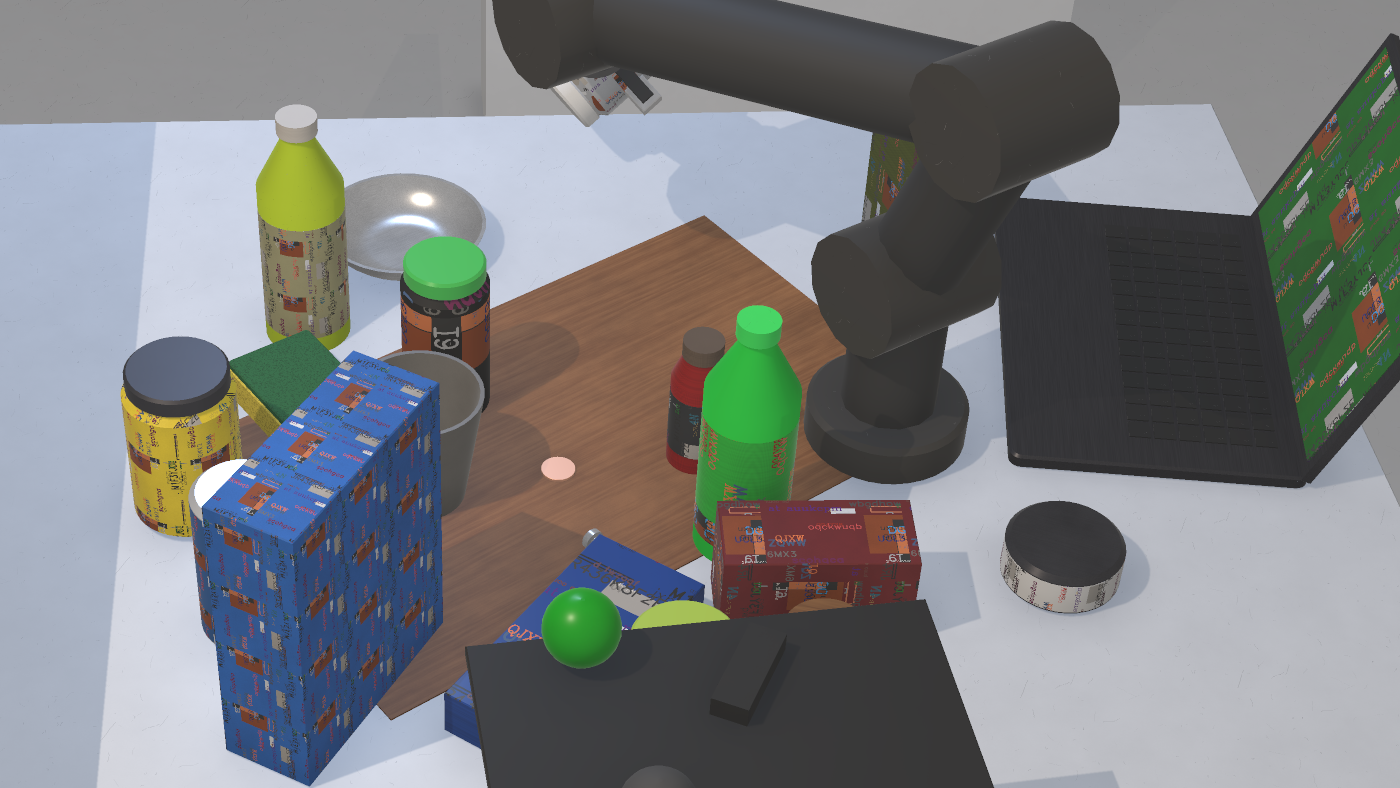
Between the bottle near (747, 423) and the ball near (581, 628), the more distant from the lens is the bottle.
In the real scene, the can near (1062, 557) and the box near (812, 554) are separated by 0.19 m, point to point.
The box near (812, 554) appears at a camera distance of 1.65 m.
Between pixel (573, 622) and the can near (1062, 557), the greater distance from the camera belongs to the can near (1062, 557).
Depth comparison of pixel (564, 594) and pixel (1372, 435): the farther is pixel (1372, 435).
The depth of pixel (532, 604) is 1.65 m.
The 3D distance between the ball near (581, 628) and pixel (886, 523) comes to 0.37 m.
